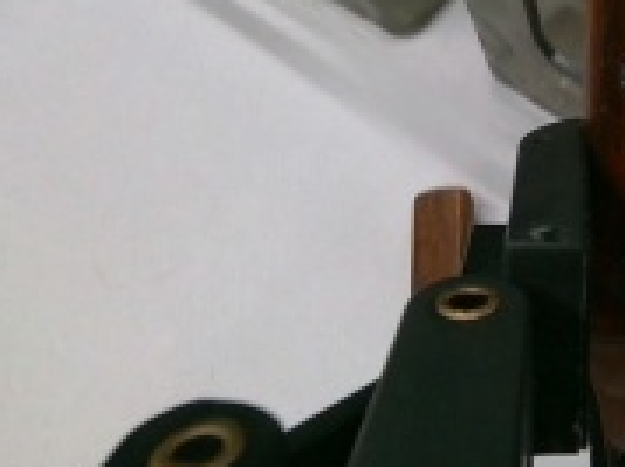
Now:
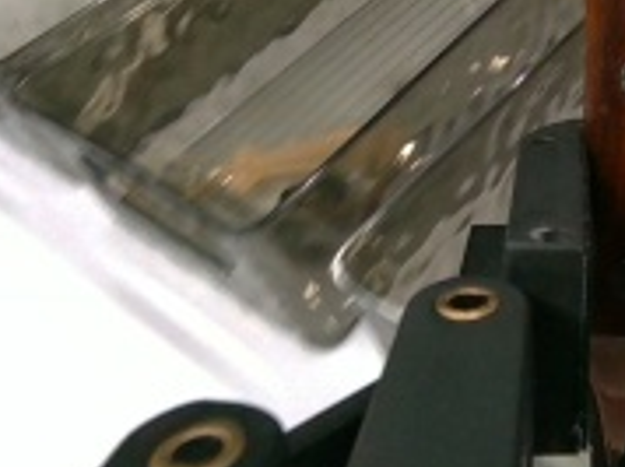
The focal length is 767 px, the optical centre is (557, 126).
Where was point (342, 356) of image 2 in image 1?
[423, 42]
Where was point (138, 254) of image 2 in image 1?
out of view
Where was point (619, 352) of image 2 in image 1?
on the gripper
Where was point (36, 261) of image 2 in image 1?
out of view
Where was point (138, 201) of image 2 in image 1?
out of view
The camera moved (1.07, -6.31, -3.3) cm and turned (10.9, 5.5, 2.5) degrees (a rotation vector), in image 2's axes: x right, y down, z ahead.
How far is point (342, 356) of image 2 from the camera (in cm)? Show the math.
Match in image 1: (423, 42)
Lens distortion: small
With the camera's turn undone = (423, 42) rotated by (-10.9, -5.5, -2.5) degrees = (345, 196)
Disparity in y = 196 - 356 = -160 px
Pixels from centre = 196 - 126 = 70 px
Depth = (focal length * move down - pixels from centre * move ahead) / disparity = (767 * (-6.31) - 70 * (-3.3)) / (-160) = (-4839.77 - (-231)) / (-160) = -4608.77 / (-160) = 28.8 cm
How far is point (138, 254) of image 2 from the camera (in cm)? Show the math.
Match in image 1: out of view, so can't triangulate
Estimated depth ~ 33.5 cm
